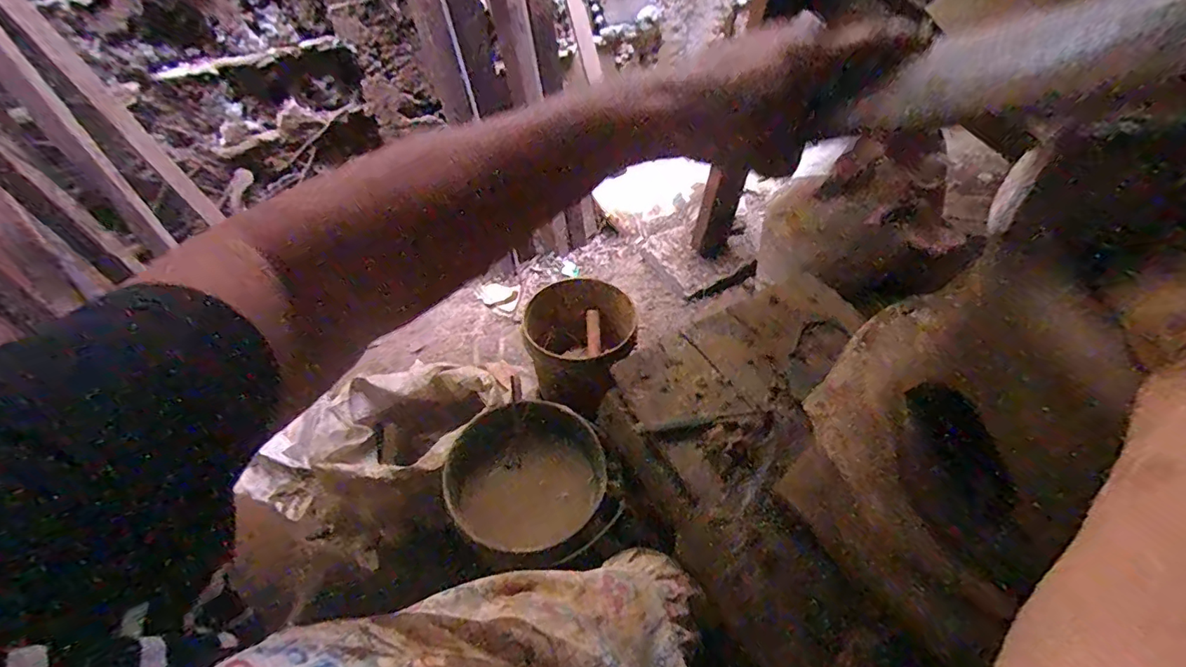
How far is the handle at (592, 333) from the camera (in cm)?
98.2
